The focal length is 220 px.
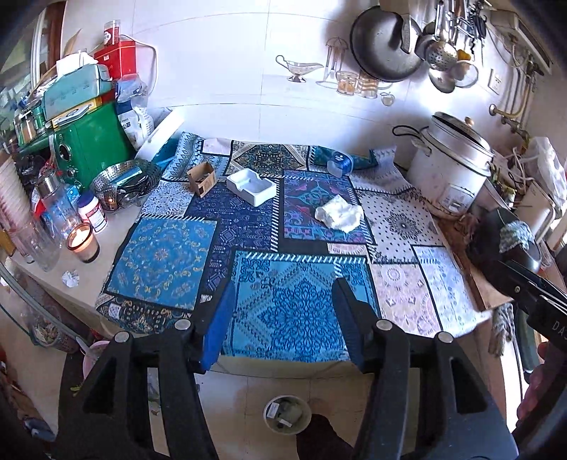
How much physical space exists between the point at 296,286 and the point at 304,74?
1.770 feet

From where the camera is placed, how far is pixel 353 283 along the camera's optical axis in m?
0.360

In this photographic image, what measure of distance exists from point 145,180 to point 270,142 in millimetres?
384

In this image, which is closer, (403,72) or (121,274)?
(121,274)

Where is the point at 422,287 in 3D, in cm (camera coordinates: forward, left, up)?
(36.3, -27.8, -11.8)

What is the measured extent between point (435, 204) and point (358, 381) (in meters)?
0.854

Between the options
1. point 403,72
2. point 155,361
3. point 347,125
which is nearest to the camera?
point 155,361

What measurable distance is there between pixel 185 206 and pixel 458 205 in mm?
711

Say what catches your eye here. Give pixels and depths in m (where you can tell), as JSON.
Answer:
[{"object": "small crumpled scrap", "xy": [71, 277]}, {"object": "white foam tray", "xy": [252, 185], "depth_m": 0.521}, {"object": "green appliance", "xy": [88, 145]}, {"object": "lit candle", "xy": [83, 243]}, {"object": "round bin", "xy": [286, 414], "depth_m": 0.647}, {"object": "small cardboard box", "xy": [201, 178]}]

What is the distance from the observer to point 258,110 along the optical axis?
22.32 inches

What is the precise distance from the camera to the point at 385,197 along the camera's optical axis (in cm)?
56.9

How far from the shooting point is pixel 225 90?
0.518m

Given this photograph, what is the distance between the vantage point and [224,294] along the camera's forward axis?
0.338 ft

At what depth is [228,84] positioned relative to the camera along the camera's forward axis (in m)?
0.506

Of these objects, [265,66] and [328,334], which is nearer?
[328,334]

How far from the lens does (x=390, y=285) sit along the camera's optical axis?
14.30 inches

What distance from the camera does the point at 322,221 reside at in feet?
1.536

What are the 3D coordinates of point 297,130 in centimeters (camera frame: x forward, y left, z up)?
(61.1, -4.0, 29.6)
